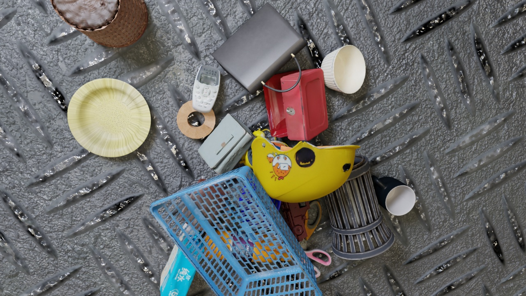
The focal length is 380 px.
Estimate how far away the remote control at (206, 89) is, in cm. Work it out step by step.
Opposite edges: (211, 66), (200, 112)
Actual span parallel to the image plane: about 11.4 cm
Span in the image = sqrt((211 - 200)^2 + (112 - 66)^2) = 47 px
Depth = focal length * actual span / span in the image = 380 * 11.4 / 47 = 92.2 cm
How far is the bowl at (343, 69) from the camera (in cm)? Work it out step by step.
Opposite edges: (347, 44), (347, 93)
Actual span parallel to the image plane: about 12.1 cm
Span in the image = 93 - 44 = 49 px
Depth = focal length * actual span / span in the image = 380 * 12.1 / 49 = 93.8 cm
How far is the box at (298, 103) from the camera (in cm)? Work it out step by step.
Opposite edges: (296, 70), (296, 140)
Actual span parallel to the image plane: about 16.7 cm
Span in the image = 140 - 70 = 70 px
Depth = focal length * actual span / span in the image = 380 * 16.7 / 70 = 90.7 cm
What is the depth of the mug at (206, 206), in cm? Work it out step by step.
Opposite edges: (181, 209), (229, 209)
Actual span parallel to the image plane: about 12.0 cm
Span in the image = 229 - 181 = 48 px
Depth = focal length * actual span / span in the image = 380 * 12.0 / 48 = 95.0 cm
